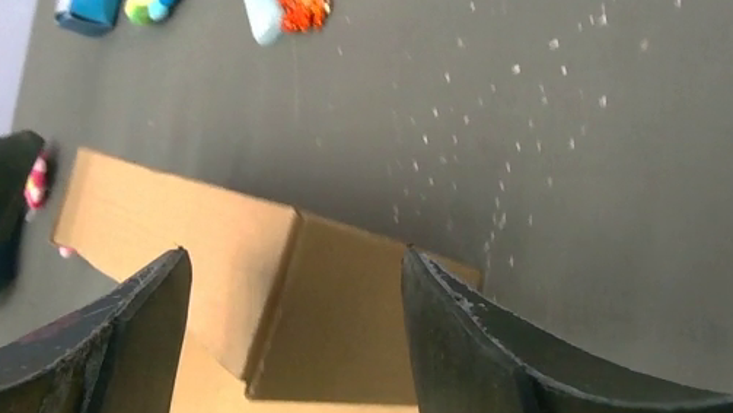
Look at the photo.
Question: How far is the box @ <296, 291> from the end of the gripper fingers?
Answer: 10 millimeters away.

